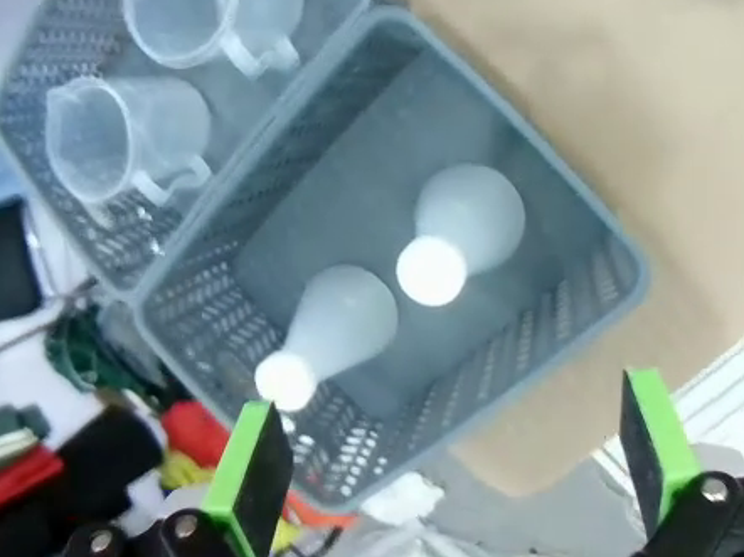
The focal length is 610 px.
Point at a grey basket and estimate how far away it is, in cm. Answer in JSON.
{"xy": [393, 110], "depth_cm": 46.6}
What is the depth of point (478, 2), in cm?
43.4
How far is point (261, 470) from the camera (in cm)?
12.3
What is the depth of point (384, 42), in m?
0.371
